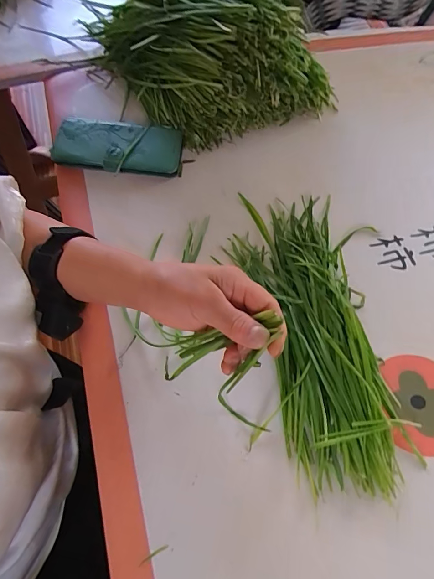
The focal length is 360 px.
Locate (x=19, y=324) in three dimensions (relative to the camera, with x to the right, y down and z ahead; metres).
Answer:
(-0.167, 0.029, 0.308)

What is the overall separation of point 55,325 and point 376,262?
36.0cm

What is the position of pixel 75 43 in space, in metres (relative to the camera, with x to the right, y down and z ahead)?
(-0.226, -0.392, 0.582)

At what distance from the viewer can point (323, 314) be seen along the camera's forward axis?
37.5 cm

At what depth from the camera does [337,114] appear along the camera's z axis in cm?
54.9

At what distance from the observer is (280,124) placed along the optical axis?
1.733 feet

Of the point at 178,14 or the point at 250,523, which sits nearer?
the point at 250,523

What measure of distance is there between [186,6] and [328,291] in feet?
1.272

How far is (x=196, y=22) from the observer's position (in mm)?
437

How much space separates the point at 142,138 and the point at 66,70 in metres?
0.204

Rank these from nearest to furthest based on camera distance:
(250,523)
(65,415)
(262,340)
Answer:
(262,340) → (250,523) → (65,415)

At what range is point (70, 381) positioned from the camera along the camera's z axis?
442 millimetres

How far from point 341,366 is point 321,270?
0.106 meters

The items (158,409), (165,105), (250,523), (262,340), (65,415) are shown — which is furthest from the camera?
(165,105)

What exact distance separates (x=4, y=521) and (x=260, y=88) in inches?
20.11

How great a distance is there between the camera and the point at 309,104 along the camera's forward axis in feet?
1.702

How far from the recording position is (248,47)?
433mm

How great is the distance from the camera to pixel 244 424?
34.1 centimetres

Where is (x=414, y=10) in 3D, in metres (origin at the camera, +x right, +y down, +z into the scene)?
(0.529, -0.746, 0.975)

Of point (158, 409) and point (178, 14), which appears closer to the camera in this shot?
point (158, 409)

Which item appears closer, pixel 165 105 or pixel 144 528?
pixel 144 528

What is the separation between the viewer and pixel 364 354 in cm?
35.9

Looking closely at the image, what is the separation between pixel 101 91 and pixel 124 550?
573 millimetres
